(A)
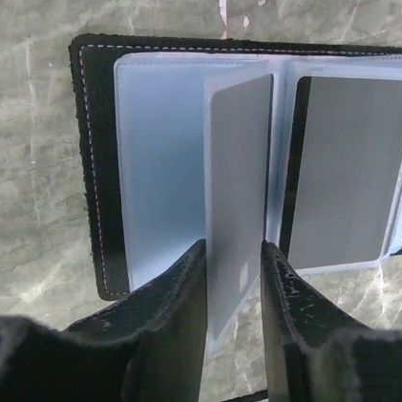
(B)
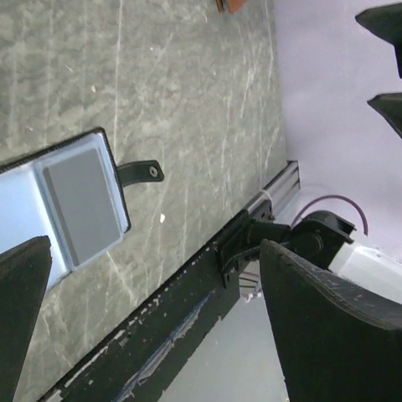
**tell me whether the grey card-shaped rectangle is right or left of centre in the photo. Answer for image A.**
Right

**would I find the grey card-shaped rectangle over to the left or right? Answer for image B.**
Left

